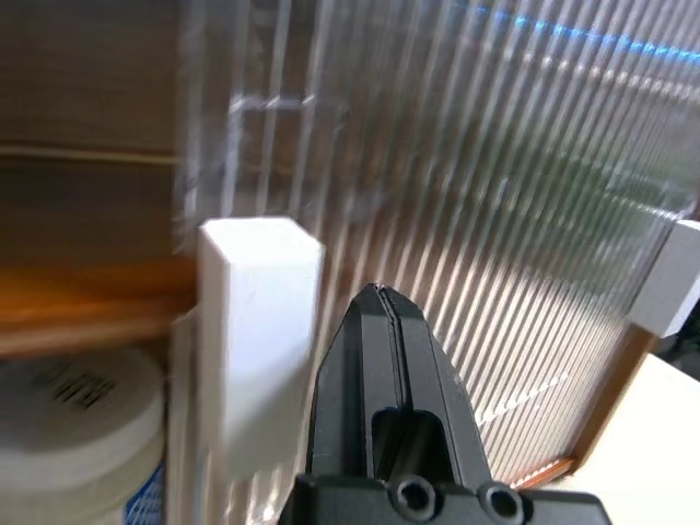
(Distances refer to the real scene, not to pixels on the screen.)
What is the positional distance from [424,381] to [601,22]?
0.140 meters

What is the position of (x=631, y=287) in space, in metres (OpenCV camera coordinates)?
(0.156, 0.013, 0.236)

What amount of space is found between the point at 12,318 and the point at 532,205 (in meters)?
0.170

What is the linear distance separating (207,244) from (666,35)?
0.629 ft

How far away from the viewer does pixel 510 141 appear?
145mm

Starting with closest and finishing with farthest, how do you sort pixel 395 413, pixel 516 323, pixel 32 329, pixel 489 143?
1. pixel 395 413
2. pixel 32 329
3. pixel 489 143
4. pixel 516 323

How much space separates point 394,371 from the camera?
0.080 meters

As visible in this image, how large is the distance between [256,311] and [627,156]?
0.609 ft

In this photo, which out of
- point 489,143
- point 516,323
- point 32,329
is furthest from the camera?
point 516,323

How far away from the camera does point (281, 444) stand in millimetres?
94

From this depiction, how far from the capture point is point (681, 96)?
18.7 centimetres

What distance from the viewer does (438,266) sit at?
0.156 meters

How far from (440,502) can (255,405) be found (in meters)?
0.041

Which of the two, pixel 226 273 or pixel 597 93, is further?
pixel 597 93

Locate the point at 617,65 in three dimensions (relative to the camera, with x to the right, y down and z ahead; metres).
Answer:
(0.101, -0.075, 0.161)

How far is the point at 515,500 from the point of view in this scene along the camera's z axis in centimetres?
7.0

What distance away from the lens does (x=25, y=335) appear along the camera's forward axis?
0.336 ft

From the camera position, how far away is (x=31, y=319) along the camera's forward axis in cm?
10.3

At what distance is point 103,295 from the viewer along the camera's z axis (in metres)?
0.107

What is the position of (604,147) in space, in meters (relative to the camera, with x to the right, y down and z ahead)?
(0.105, -0.049, 0.177)

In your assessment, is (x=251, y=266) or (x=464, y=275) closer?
(x=251, y=266)

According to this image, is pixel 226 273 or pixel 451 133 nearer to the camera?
pixel 226 273

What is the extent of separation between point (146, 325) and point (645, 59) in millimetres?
202
